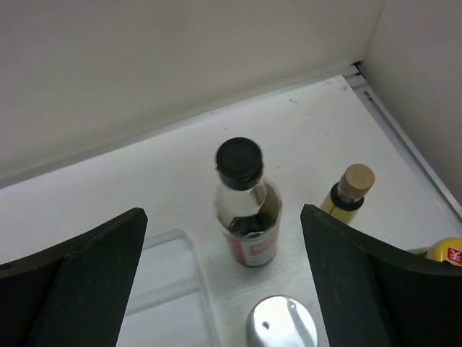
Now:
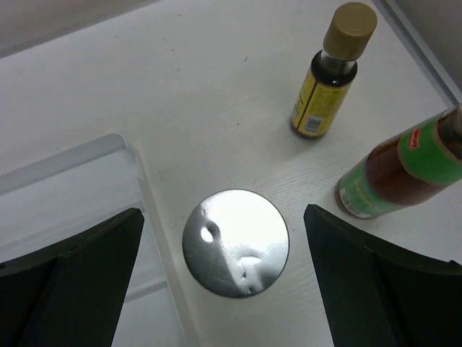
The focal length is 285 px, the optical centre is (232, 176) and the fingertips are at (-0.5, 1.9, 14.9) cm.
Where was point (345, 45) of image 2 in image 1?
[353, 191]
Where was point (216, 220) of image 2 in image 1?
[268, 318]
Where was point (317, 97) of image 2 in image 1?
[335, 214]
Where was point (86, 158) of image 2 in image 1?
[153, 243]
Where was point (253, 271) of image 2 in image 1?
out of view
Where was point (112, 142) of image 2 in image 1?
[173, 233]
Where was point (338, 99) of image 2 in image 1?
[350, 216]
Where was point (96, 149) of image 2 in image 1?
[162, 237]
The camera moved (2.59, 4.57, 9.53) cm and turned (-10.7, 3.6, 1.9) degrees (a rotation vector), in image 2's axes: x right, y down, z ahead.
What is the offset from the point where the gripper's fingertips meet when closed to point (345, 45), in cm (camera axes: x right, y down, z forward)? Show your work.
Match in image 1: (353, 191)
Lens distortion: small
Without the rotation = (353, 191) rotated by (10.7, -3.6, -1.9) degrees = (333, 134)
Parallax in y = 134 - 45 = 89 px
Pixels from centre = 134 - 176 = -42 px
Depth = (focal length * move down - pixels from centre * move ahead) / parallax = (285 * 4.57 - (-42) * 9.53) / 89 = (1302.45 - (-400.26)) / 89 = 1702.71 / 89 = 19.1 cm
Right of the camera ~ 7.7 cm
Down from the camera ~ -8.9 cm
From the fingertips = (right, down, depth) - fingertips = (7.7, -8.9, 19.1) - (-0.5, 1.9, 14.9) = (8.2, -10.8, 4.2) cm
Between the fingers? no
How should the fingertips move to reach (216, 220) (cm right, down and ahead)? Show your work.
Match in image 1: (268, 318)
Lens distortion: small
Without the rotation = (268, 318) rotated by (10.7, -3.6, -1.9) degrees = (252, 255)
Parallax in x = 252 - 216 = 36 px
Pixels from centre = 252 - 232 = 20 px
Depth = (focal length * move right - pixels from centre * move ahead) / parallax = (285 * 2.59 - 20 * 9.53) / 36 = (738.15 - 190.6) / 36 = 547.55 / 36 = 15.2 cm
Right of the camera = (x - centre x) * depth / focal length = (216 - 232) * 15.2 / 285 = -0.9 cm
Down from the camera = (y - centre y) * depth / focal length = (220 - 176) * 15.2 / 285 = 2.3 cm
From the fingertips = (right, down, depth) - fingertips = (-0.9, 2.3, 15.2) - (-0.5, 1.9, 14.9) = (-0.4, 0.4, 0.3) cm
Between the fingers? yes
